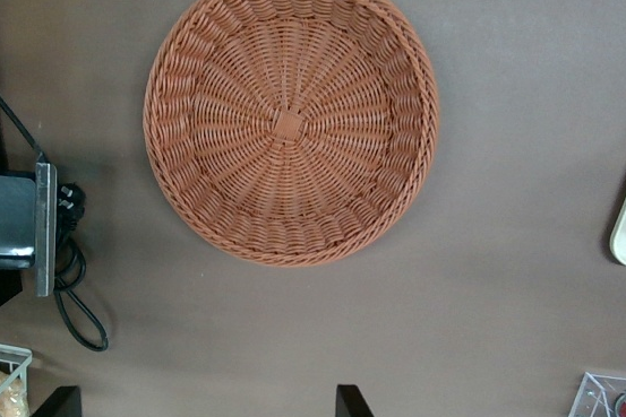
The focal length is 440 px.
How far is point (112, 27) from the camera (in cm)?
47.2
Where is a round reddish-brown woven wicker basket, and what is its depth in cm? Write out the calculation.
Position in the image: (291, 105)
Endpoints: (144, 115), (437, 115)
Size in pixels = 437 - 144 = 293 px
Physical size: about 29.0 cm
Depth = focal length * physical size / size in pixels = 440 * 29.0 / 293 = 43.5 cm
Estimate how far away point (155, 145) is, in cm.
45.4
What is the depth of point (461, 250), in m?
0.518
